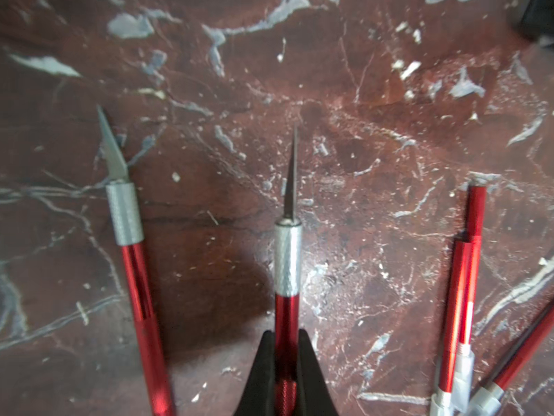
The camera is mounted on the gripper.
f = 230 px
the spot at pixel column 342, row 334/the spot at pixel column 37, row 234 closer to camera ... The spot at pixel column 37, row 234
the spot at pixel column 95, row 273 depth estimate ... 8.7 centimeters
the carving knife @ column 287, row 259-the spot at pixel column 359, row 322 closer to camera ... The carving knife @ column 287, row 259
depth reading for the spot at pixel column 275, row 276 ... 8.6 centimeters
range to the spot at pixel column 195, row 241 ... 9.6 centimeters
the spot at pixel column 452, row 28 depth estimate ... 11.4 centimeters
